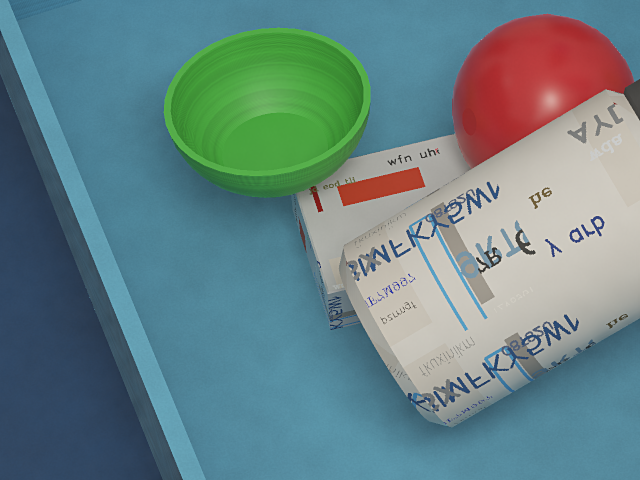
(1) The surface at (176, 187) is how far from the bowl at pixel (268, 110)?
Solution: 5.6 cm
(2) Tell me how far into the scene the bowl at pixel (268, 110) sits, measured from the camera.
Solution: 113.2 cm
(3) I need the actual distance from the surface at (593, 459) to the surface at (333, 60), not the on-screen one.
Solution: 20.9 cm
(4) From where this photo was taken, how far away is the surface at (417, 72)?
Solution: 117.9 cm
